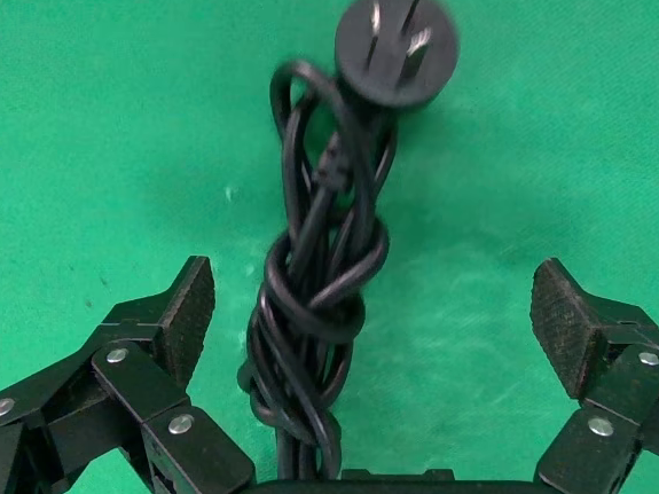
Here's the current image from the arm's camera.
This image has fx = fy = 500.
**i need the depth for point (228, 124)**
approximately 190 mm

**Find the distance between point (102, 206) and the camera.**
approximately 199 mm

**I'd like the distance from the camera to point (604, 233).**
approximately 185 mm

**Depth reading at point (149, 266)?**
approximately 201 mm

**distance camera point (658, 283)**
approximately 187 mm

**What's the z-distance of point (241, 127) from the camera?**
approximately 190 mm

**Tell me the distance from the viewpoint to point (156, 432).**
approximately 85 mm

